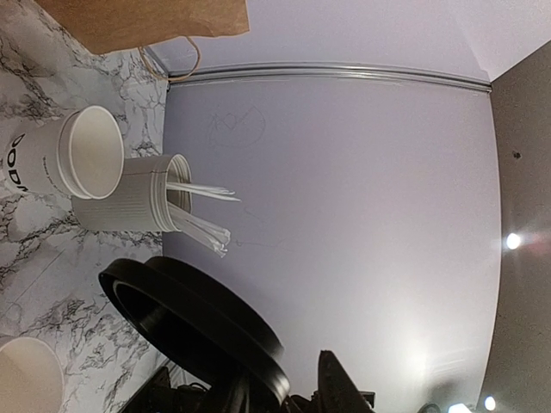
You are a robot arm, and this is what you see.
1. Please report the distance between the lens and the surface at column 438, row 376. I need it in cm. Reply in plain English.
From the lens, the surface at column 438, row 376 is about 69.6 cm away.
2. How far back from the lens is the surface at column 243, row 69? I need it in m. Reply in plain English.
Along the camera's viewing axis, the surface at column 243, row 69 is 0.701 m out.
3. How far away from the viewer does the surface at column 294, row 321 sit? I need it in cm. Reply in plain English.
Seen from the camera, the surface at column 294, row 321 lies at a depth of 71.0 cm.
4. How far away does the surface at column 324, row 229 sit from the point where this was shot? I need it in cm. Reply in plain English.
Looking through the camera, the surface at column 324, row 229 is about 71.4 cm away.
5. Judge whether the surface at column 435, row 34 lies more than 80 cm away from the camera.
No
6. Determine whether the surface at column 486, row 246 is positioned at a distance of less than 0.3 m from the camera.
No
